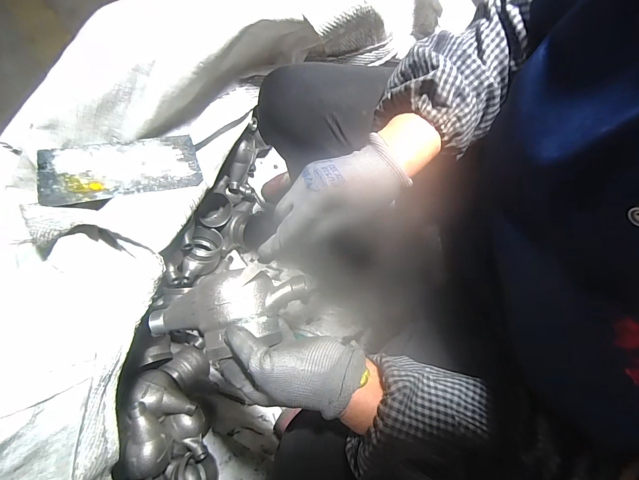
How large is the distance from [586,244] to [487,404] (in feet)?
0.508

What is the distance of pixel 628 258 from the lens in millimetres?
171

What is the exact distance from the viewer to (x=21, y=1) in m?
1.045

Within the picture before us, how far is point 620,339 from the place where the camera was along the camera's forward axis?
0.166 meters

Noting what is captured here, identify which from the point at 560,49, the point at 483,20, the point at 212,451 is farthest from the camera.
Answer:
the point at 212,451

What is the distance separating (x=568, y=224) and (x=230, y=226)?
24.67 inches

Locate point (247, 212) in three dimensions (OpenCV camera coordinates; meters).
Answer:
(-0.167, -0.063, 0.766)

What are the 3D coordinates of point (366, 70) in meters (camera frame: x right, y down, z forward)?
(0.055, -0.200, 0.390)

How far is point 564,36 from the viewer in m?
0.207

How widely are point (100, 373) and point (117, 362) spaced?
22 millimetres

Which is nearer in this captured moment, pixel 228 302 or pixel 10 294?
pixel 228 302

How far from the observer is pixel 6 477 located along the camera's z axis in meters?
0.324

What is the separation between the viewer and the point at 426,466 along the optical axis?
0.807 ft

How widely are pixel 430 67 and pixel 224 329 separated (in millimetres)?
296

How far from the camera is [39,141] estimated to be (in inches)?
20.52

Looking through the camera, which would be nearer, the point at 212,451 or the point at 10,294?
the point at 10,294

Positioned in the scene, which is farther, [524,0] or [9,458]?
[9,458]

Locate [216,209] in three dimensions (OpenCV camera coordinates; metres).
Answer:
(-0.230, -0.068, 0.739)

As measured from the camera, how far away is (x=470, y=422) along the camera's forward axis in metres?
0.258

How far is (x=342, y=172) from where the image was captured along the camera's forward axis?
0.278 metres

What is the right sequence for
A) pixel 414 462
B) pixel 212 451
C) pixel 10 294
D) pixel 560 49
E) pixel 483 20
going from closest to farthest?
1. pixel 560 49
2. pixel 414 462
3. pixel 483 20
4. pixel 10 294
5. pixel 212 451

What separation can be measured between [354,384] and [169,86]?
1.661 ft

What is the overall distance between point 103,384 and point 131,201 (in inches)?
10.59
